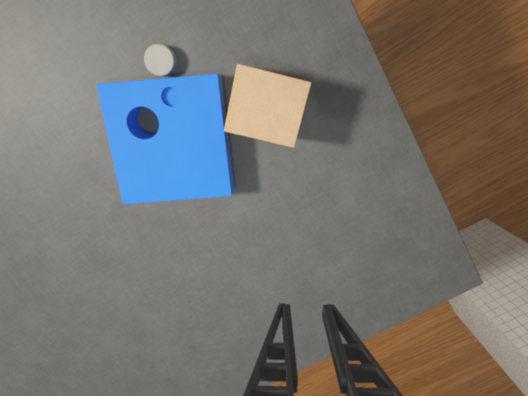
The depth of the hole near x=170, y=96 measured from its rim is 7 mm.
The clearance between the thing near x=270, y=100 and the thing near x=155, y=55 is 92 mm.
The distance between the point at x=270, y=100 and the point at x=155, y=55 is 184 mm.
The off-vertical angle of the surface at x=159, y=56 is 90 deg.
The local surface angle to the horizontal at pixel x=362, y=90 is 0 deg.
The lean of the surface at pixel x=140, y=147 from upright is 90 deg.
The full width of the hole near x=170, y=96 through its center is 26 mm.
